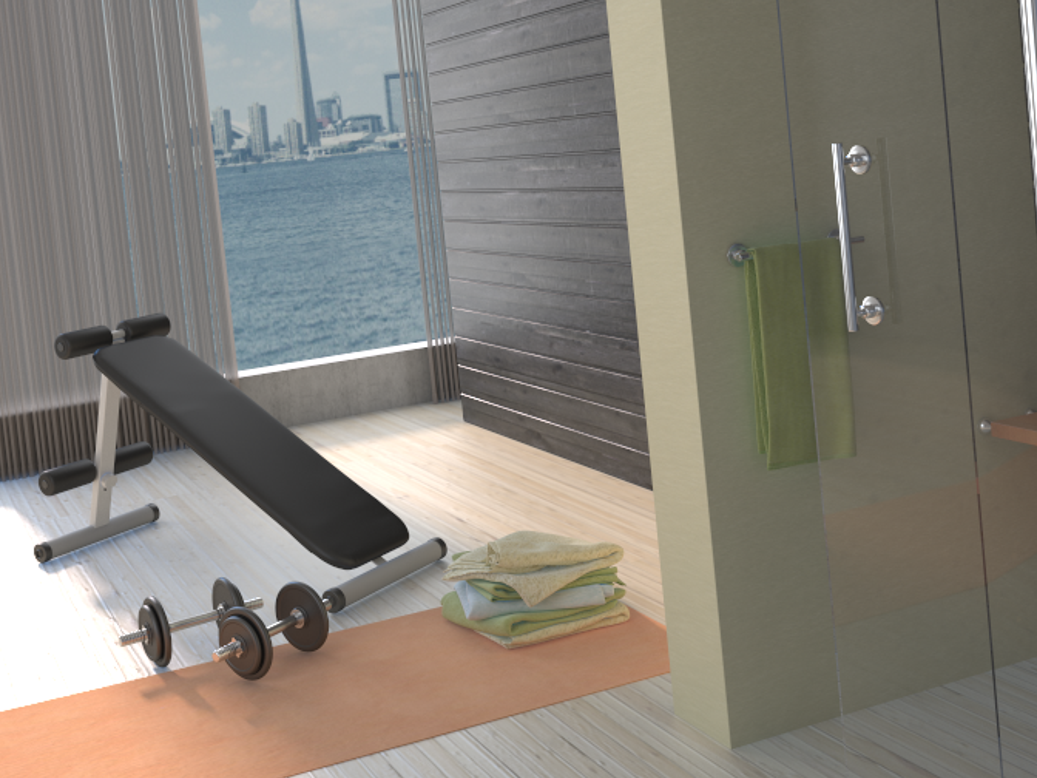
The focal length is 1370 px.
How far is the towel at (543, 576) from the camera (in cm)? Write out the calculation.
Opposite edges: (450, 563), (618, 563)
True span ~ 43.1 cm
Apparent span = 618 - 450 = 168 px
Distance = focal length * true span / apparent span = 1370 * 43.1 / 168 = 351.5 cm
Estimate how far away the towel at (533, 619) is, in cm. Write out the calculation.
Opposite edges: (443, 614), (616, 609)
True span ~ 44.2 cm
Apparent span = sqrt((616 - 443)**2 + (614 - 609)**2) = 173 px
Distance = focal length * true span / apparent span = 1370 * 44.2 / 173 = 350.0 cm
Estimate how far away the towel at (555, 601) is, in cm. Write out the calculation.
Opposite edges: (455, 591), (614, 595)
True span ~ 40.5 cm
Apparent span = sqrt((614 - 455)**2 + (595 - 591)**2) = 159 px
Distance = focal length * true span / apparent span = 1370 * 40.5 / 159 = 349.0 cm
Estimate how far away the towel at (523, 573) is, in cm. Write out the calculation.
Opposite edges: (443, 576), (622, 549)
True span ~ 46.0 cm
Apparent span = sqrt((622 - 443)**2 + (576 - 549)**2) = 181 px
Distance = focal length * true span / apparent span = 1370 * 46.0 / 181 = 348.2 cm
